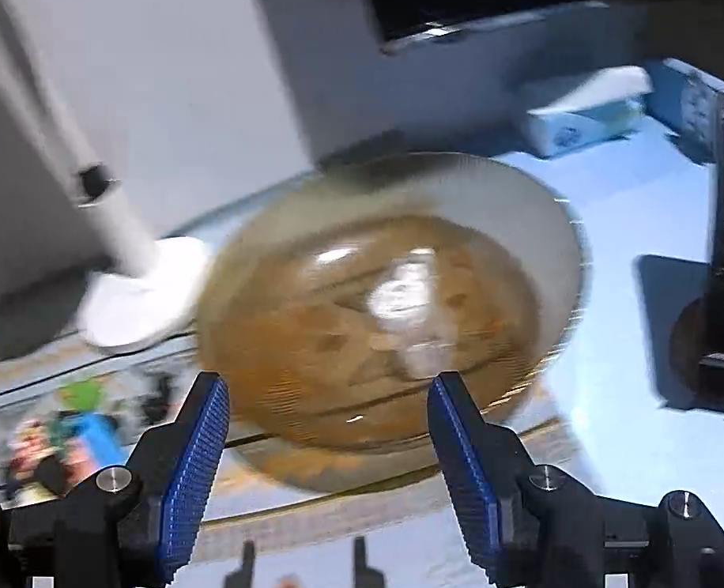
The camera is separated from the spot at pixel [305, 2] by 41 centimetres.
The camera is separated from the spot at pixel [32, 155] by 44 centimetres.
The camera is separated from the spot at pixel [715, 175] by 22 centimetres.
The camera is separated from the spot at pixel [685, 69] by 39 centimetres.
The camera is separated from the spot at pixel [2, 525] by 6 centimetres.
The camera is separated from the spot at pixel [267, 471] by 31 centimetres.
